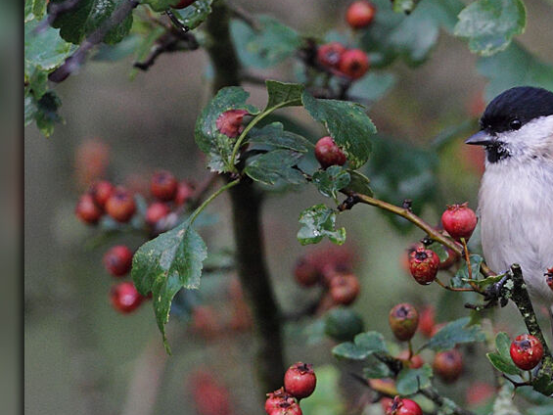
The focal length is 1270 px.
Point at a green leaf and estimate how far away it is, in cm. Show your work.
Position in the image: (168, 268)
Endpoints: (164, 346), (187, 220)
Apparent span = √((187 - 164)² + (346 - 220)²) = 128 px
Physical span ≈ 4.0 cm
Depth = focal length × physical span / apparent span = 1270 × 4.0 / 128 = 39.7 cm
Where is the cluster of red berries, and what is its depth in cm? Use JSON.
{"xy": [291, 397], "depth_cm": 40.0}
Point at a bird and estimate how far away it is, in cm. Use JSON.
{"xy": [541, 209], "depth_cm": 48.6}
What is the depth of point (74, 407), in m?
0.546
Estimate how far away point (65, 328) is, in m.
0.565
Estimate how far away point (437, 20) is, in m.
0.513
